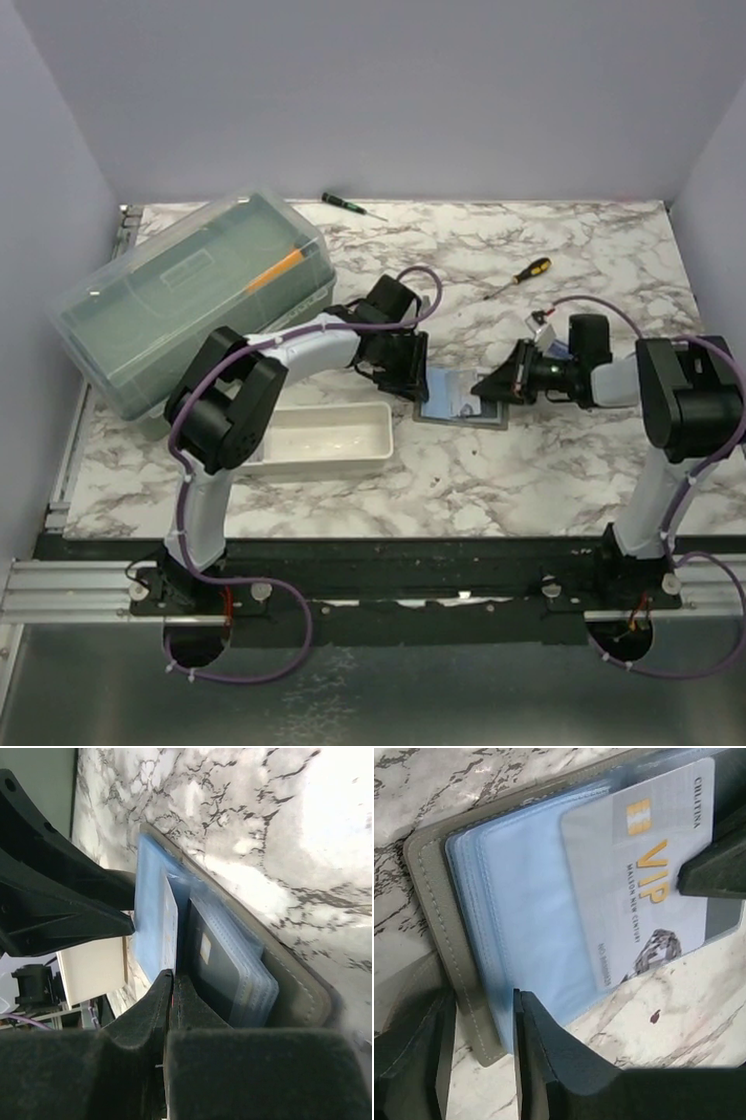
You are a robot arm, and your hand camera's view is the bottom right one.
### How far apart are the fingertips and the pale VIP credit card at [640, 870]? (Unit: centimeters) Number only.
7.5

